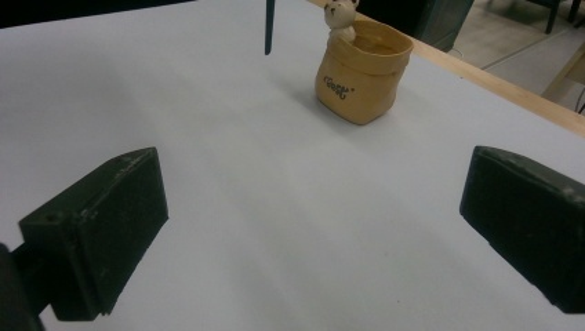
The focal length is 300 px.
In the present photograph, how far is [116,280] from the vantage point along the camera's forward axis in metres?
0.065

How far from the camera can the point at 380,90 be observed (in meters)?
0.280

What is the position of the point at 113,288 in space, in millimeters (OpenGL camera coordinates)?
(-38, -26, -64)

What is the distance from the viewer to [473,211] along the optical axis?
0.082 metres

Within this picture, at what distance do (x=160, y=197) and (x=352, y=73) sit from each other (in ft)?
0.751

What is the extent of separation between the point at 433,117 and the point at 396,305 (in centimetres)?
22.0

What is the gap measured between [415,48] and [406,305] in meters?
0.441

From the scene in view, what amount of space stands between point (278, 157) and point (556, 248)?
21.6 cm

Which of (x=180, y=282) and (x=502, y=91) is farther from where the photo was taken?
(x=502, y=91)

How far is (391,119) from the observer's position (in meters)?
0.320

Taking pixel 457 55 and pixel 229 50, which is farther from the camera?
pixel 457 55

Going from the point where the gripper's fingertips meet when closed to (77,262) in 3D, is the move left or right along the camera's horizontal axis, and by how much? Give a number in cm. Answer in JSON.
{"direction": "left", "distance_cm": 4.9}

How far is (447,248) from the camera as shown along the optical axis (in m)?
0.215

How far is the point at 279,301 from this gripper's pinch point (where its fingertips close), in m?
0.104

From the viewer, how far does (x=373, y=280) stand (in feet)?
0.639

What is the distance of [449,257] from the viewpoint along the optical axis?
8.28 inches

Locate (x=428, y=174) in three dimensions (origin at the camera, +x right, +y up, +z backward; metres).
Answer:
(0.122, -0.008, -0.267)

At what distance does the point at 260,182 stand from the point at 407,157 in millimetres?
140

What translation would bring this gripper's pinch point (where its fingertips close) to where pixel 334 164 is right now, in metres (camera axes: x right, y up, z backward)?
(0.029, 0.007, -0.154)

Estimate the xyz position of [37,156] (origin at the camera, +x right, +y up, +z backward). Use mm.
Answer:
(-210, 7, -246)

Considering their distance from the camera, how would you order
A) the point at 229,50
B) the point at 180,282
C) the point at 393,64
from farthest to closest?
1. the point at 229,50
2. the point at 393,64
3. the point at 180,282

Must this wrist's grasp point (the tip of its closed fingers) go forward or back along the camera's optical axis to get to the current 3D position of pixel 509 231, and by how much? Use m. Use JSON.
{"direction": "back", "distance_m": 0.039}

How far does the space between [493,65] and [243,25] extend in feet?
7.217

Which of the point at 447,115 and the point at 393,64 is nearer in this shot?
the point at 393,64

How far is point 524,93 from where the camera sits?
1.400ft

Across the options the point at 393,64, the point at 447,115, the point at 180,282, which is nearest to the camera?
the point at 180,282

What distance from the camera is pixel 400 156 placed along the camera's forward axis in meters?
0.280
